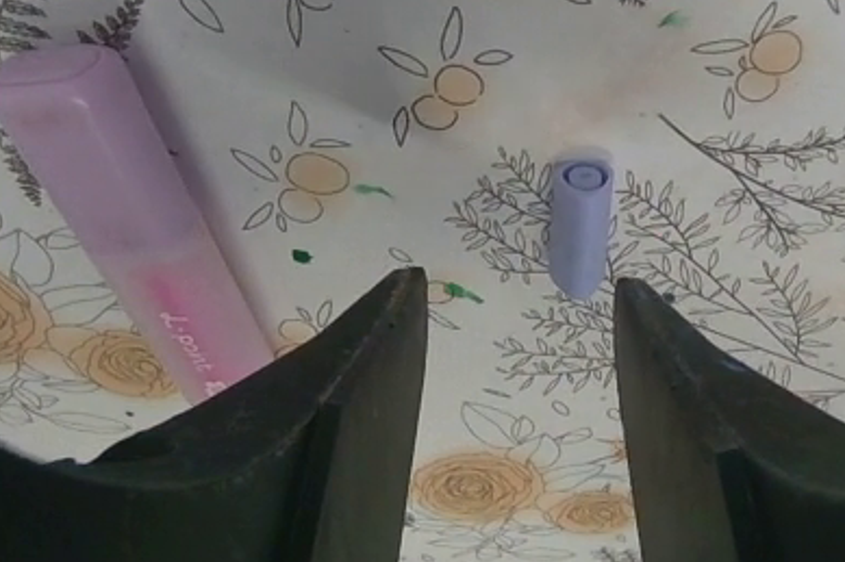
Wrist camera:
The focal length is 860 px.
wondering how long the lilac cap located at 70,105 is Around 42 mm.
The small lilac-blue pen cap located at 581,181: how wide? Around 12 mm.
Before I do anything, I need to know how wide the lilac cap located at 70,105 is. Around 22 mm.
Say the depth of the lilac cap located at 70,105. Around 141 mm.
